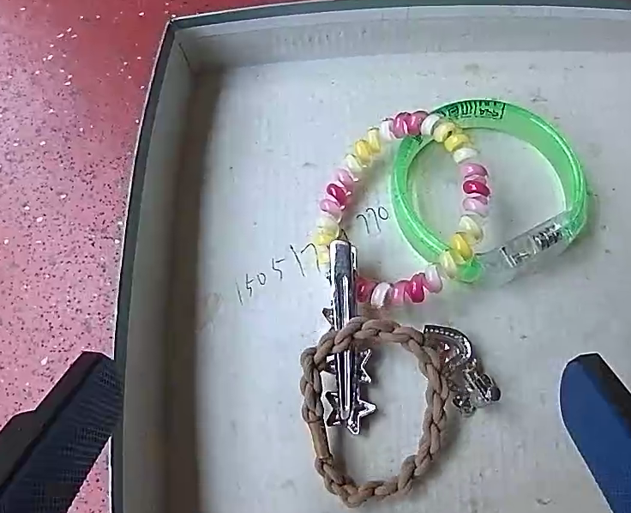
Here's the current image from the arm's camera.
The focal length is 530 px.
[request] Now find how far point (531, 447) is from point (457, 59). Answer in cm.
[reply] 16.6 cm
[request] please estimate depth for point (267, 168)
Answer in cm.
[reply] 20.8 cm
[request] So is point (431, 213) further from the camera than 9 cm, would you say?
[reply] Yep
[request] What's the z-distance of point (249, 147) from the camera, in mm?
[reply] 213 mm
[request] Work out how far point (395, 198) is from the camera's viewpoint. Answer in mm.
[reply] 186 mm
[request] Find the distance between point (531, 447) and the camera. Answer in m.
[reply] 0.159 m
